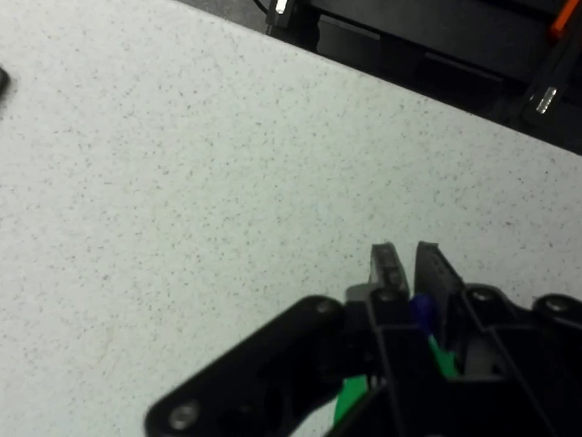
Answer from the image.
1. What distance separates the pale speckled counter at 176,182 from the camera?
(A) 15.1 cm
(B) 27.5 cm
B
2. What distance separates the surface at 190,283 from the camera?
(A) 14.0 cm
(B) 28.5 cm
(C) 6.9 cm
B
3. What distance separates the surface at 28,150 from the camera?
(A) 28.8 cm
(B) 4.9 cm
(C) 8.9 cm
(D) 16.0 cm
A
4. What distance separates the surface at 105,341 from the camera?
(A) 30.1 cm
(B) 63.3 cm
A
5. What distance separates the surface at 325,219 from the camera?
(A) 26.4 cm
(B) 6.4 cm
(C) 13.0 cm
A
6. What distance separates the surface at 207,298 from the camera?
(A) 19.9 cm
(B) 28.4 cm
B
